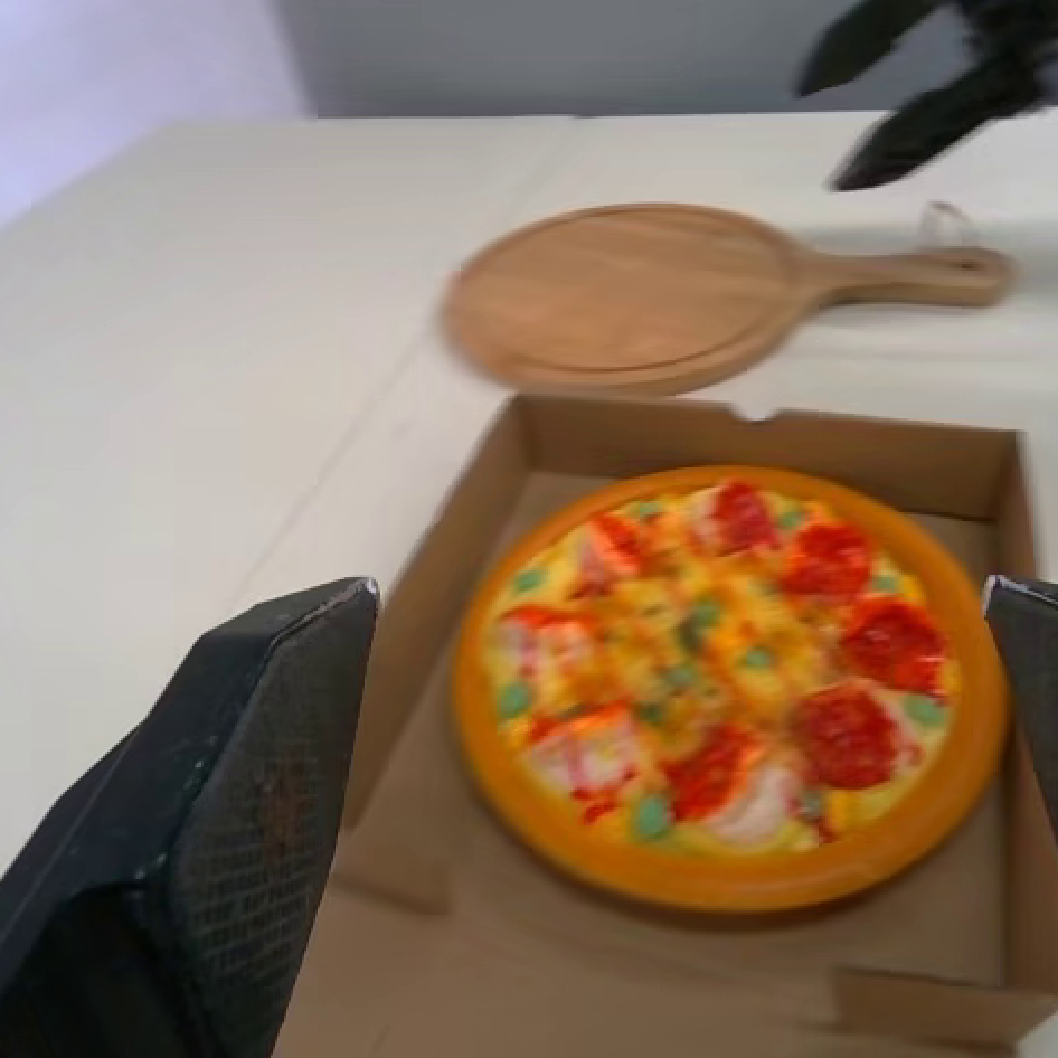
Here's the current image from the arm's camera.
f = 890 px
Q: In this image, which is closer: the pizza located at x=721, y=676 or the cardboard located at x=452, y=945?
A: the cardboard
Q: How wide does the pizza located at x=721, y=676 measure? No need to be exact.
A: around 14 cm
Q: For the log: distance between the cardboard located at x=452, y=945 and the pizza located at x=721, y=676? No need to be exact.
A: around 11 cm
